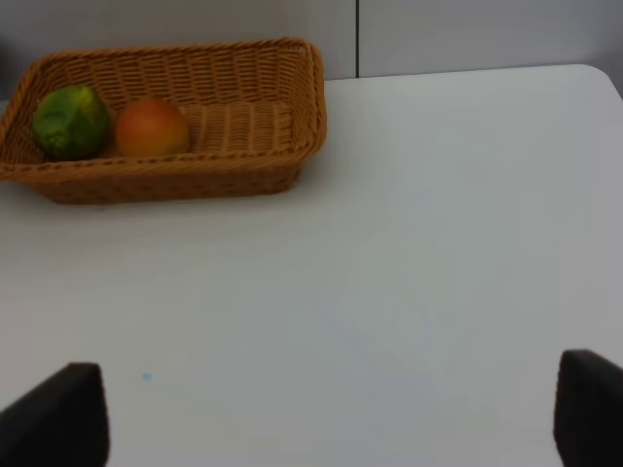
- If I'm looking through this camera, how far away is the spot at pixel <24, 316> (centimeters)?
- Depth: 46.8 centimeters.
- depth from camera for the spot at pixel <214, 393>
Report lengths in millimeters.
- Its depth is about 411 millimeters.
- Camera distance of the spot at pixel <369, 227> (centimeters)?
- Around 50.9 centimeters.
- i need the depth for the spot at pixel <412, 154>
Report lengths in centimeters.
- Estimated at 57.2 centimeters.
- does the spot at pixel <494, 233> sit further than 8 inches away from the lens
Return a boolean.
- true
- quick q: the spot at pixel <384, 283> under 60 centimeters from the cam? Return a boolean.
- true
